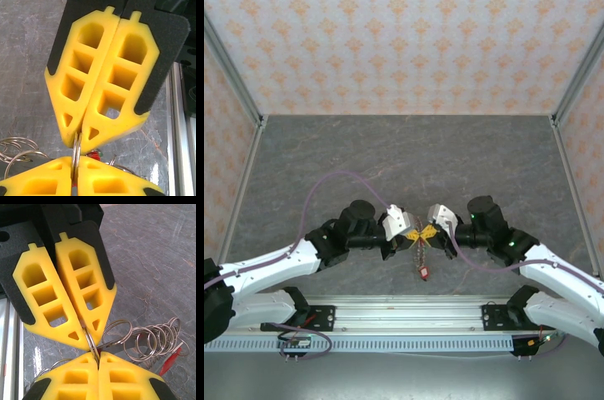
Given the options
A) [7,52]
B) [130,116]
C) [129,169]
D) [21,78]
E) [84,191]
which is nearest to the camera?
[84,191]

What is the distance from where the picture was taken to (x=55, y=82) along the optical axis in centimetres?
9.3

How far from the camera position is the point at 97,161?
8.5cm

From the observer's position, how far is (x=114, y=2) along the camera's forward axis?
85 mm

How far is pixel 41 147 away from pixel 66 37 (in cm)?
20.7

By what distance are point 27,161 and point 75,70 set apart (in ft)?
0.552

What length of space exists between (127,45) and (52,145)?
0.214 metres

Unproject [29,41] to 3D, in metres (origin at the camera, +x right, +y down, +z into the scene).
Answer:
(-0.139, -0.116, 0.394)

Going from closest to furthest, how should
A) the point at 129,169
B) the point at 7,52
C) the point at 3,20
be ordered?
1. the point at 129,169
2. the point at 7,52
3. the point at 3,20

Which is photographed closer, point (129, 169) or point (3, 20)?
point (129, 169)

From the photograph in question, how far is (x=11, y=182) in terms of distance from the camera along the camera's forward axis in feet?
0.213

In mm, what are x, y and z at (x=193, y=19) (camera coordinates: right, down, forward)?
(47, -39, 104)

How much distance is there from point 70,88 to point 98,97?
19 millimetres

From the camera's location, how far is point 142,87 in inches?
3.27

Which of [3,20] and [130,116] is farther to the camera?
[3,20]

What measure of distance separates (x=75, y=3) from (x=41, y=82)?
10.18 inches

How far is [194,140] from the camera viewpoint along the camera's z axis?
31.0 cm

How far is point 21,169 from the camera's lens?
22.3 centimetres

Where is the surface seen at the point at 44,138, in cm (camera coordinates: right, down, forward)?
(-7.4, 5.6, 27.3)

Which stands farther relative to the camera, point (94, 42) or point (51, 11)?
point (51, 11)

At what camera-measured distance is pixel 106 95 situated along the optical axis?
0.302 feet

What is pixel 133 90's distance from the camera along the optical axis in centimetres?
8.4

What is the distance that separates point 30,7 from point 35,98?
0.928ft
